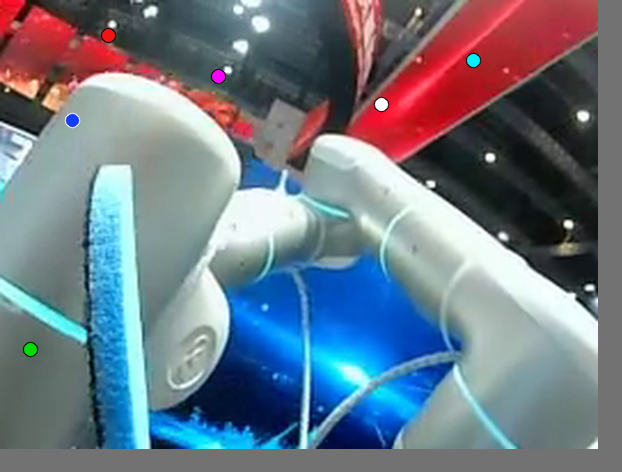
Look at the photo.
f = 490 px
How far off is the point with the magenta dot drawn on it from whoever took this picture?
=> 7.04 m.
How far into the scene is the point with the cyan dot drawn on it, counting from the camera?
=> Estimated at 4.35 m.
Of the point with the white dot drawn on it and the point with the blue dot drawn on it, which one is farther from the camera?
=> That would be the point with the white dot drawn on it.
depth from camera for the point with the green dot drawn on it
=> Its depth is about 0.16 m.
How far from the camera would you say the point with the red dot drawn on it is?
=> Maybe 6.58 m.
